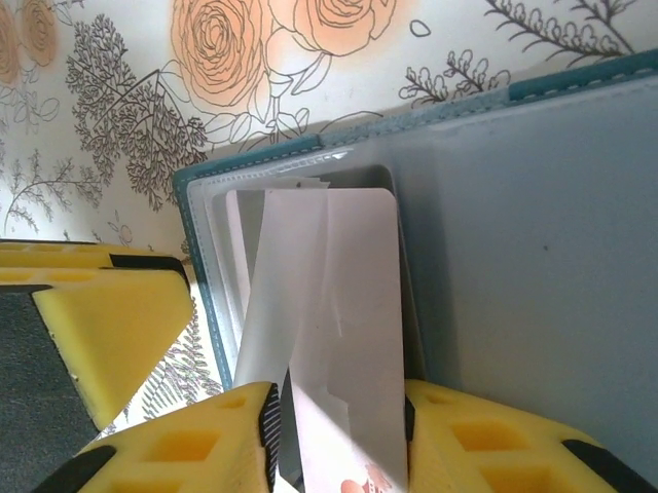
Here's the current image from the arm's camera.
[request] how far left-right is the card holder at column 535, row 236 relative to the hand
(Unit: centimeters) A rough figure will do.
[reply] 4cm to the right
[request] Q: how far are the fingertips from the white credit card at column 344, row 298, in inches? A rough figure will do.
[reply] 1in
